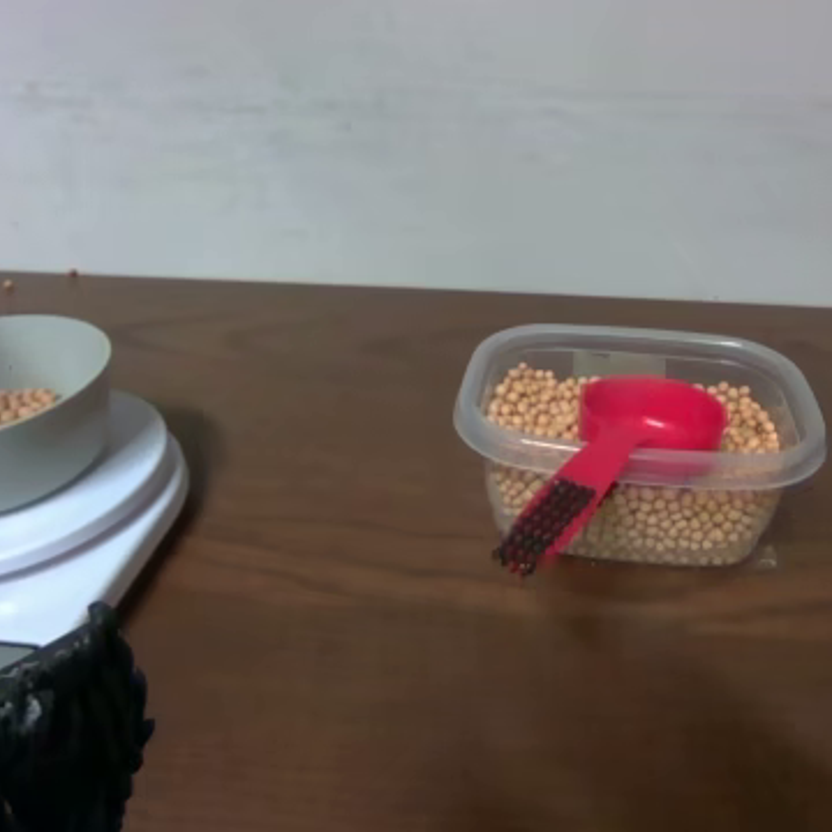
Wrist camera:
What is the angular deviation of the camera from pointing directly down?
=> 58°
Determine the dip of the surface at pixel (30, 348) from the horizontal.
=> 72°
